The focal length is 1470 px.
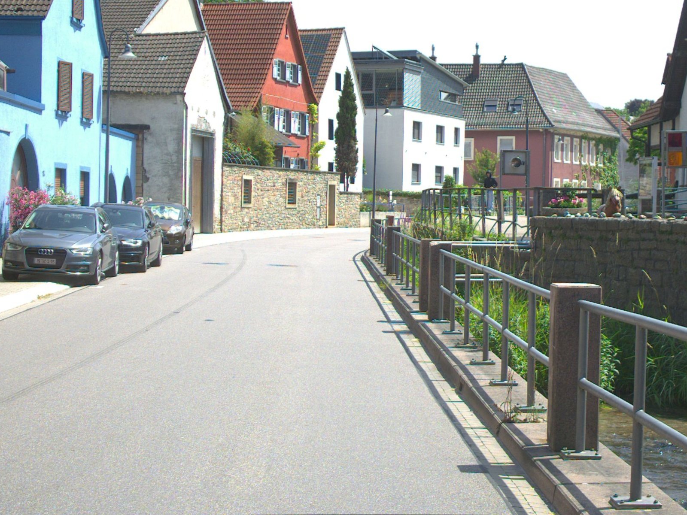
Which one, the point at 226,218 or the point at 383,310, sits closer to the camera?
the point at 383,310

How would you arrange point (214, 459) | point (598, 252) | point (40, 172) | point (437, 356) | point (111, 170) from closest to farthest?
1. point (214, 459)
2. point (437, 356)
3. point (598, 252)
4. point (40, 172)
5. point (111, 170)

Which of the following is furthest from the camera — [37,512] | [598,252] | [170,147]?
[170,147]

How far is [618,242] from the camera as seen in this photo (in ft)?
63.6

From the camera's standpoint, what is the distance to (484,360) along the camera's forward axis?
51.9 ft

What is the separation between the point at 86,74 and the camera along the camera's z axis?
44.1m

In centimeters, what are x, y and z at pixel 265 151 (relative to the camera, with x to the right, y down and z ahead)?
(-364, -490, 6839)

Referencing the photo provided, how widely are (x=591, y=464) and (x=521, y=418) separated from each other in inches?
76.8

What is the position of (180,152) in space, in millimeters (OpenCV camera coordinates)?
(-6334, -4034, 57130)

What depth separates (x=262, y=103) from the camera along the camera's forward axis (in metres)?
72.7

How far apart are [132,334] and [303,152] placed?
195 ft

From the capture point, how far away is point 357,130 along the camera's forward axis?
79151 millimetres

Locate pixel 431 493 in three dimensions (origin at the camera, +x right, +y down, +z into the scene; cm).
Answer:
(53, 140, 880)

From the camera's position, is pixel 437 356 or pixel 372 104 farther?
pixel 372 104

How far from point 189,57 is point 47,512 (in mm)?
51785

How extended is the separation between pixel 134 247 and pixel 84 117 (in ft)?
47.2

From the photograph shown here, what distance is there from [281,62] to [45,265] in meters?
48.3

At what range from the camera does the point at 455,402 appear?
13.4 meters

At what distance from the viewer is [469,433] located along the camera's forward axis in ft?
38.1

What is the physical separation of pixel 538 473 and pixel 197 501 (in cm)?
249

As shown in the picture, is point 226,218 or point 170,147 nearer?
point 170,147

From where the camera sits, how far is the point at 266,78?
74.1 m

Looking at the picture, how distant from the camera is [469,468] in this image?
32.2 feet
